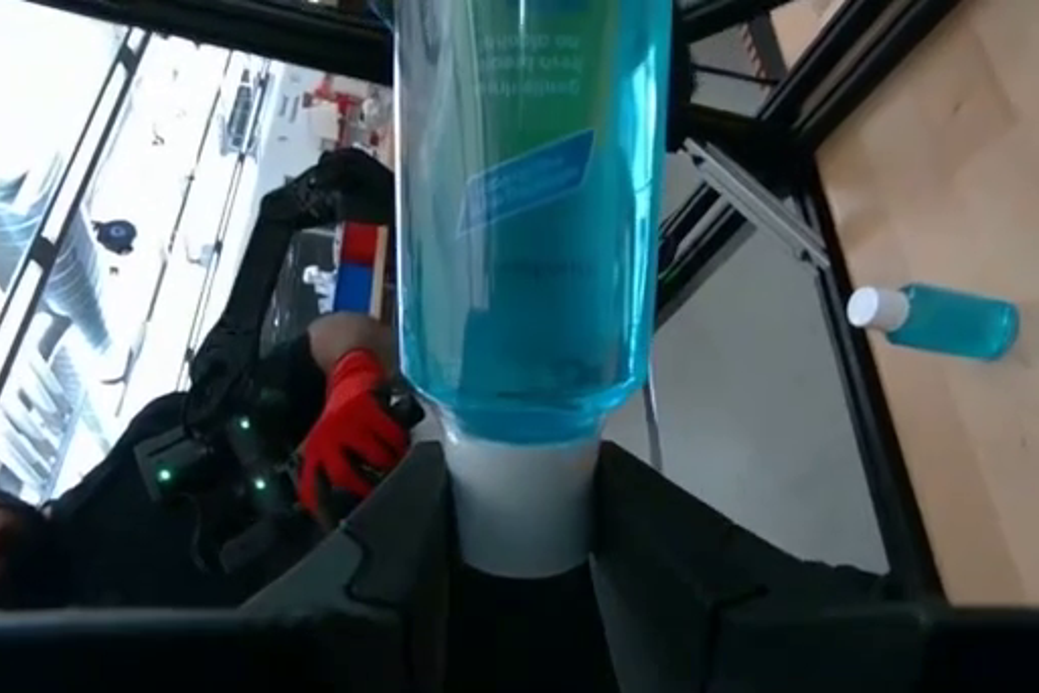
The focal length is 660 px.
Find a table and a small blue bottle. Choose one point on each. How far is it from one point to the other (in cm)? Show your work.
Table: at (991, 477), depth ~ 37.0 cm
Small blue bottle: at (940, 319), depth ~ 36.0 cm
Difference in the image plane ~ 9.6 cm
Depth difference = 37.0 - 36.0 = 1.0 cm
Total distance = sqrt(difference in the image plane**2 + depth difference**2) = sqrt(9.6**2 + 1.0**2) = 9.7 cm
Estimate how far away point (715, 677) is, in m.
0.061
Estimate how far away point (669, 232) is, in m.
0.734
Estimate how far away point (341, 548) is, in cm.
6.9
